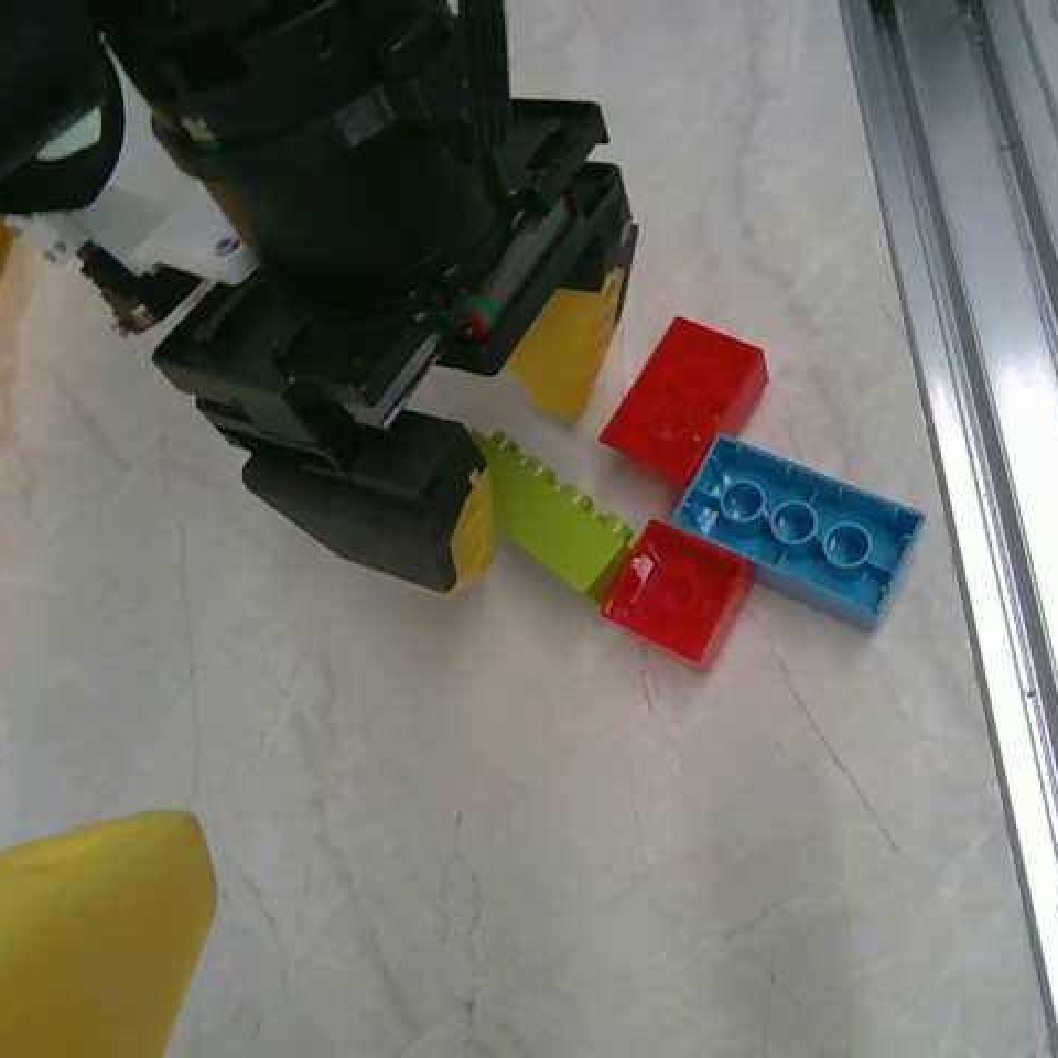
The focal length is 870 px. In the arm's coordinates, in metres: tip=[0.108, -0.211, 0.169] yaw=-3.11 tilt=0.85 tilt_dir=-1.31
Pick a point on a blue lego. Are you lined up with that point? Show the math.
Blue lego: at (827, 541)
Where the gripper would land if lowered straight down: (784, 858)
Gap right in the picture ≈ 0.020 m
Gap up in the picture ≈ 0.081 m
Picture right, in the arm's axes = (cos(yaw), sin(yaw)) = (cos(-3.11), sin(-3.11)) = (-1.000, -0.032)
Picture up, in the arm's axes = (-sin(yaw), cos(yaw)) = (0.032, -1.000)
Move = gap right × picture right + gap up × picture up = 0.020 × (-1.000, -0.032) + 0.081 × (0.032, -1.000) = (-0.017, -0.082) m
New position = tip + move = (0.108, -0.211) + (-0.017, -0.082) = (0.091, -0.293) m
Distance to move = √((-0.017)² + (-0.082)²) = 0.084 m
Lined up (within 0.02 m)? 0.084 ≥ 0.02, so no
